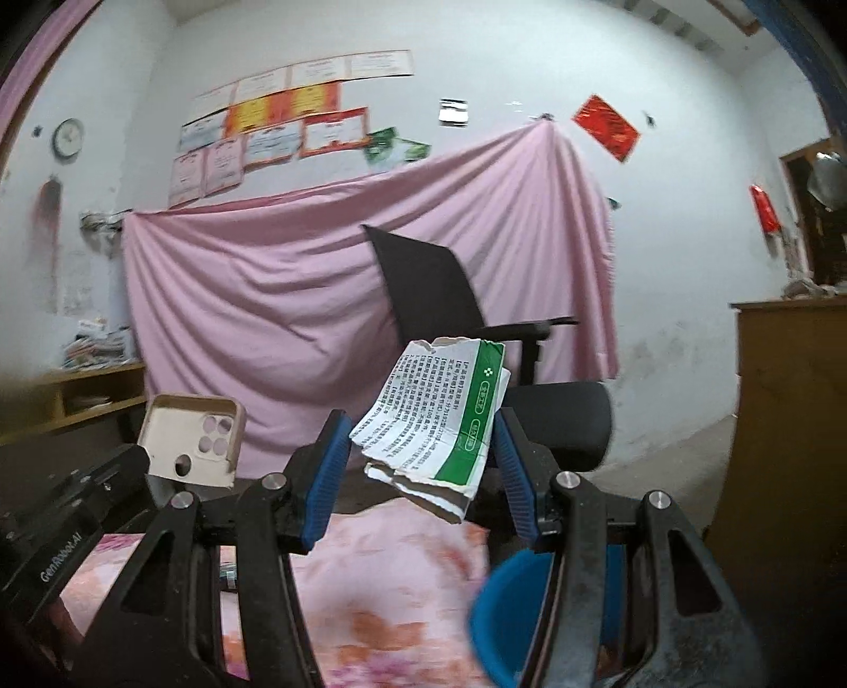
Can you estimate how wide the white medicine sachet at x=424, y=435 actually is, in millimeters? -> 46 millimeters.
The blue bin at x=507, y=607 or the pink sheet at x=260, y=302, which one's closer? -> The blue bin.
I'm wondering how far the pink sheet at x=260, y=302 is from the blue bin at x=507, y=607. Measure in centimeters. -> 107.6 centimeters.
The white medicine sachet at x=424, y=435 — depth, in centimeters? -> 11.1 centimeters.
